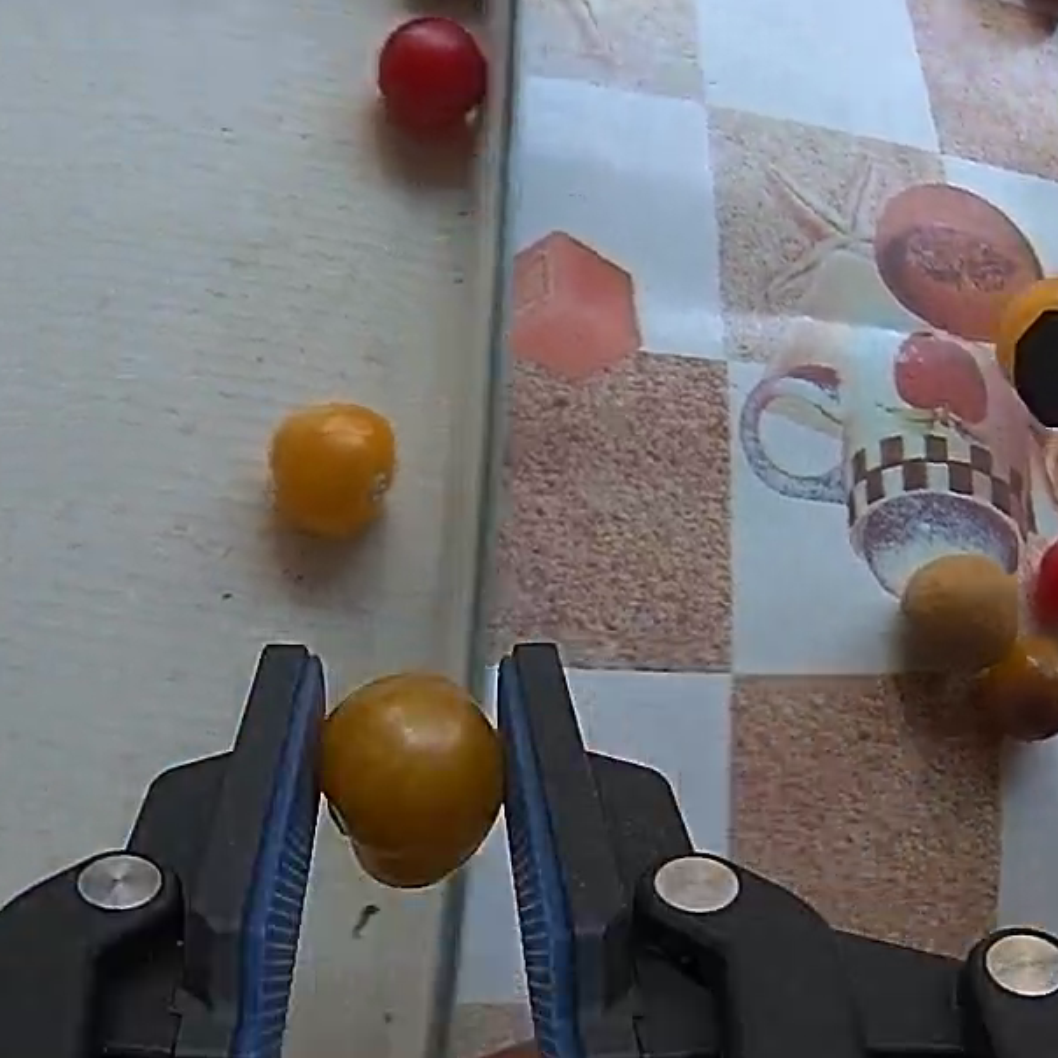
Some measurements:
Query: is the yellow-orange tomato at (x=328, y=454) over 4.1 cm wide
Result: No.
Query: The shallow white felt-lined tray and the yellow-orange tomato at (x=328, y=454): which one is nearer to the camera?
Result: The yellow-orange tomato.
